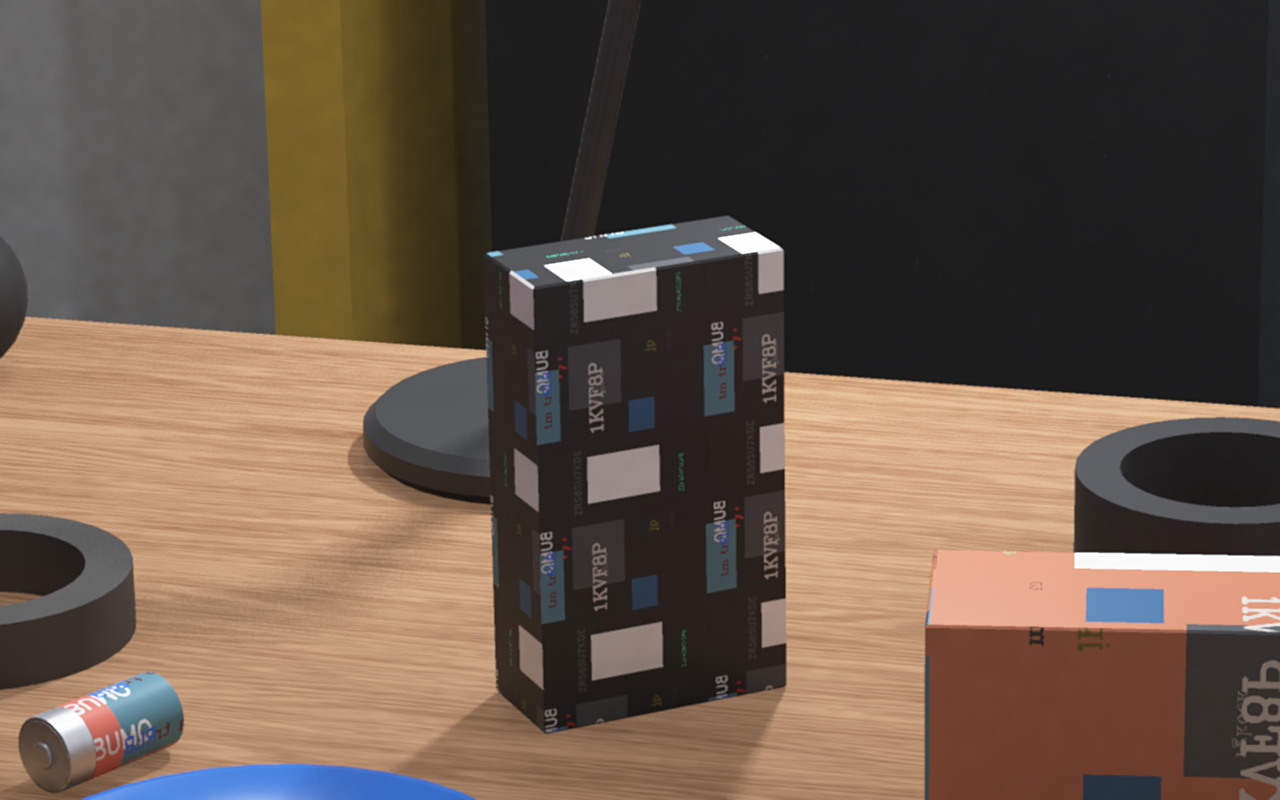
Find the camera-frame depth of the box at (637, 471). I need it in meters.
approximately 1.6 m
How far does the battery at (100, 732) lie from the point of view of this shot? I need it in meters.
approximately 1.6 m
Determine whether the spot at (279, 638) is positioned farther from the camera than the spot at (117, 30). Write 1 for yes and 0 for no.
0
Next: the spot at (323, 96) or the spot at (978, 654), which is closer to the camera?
the spot at (978, 654)
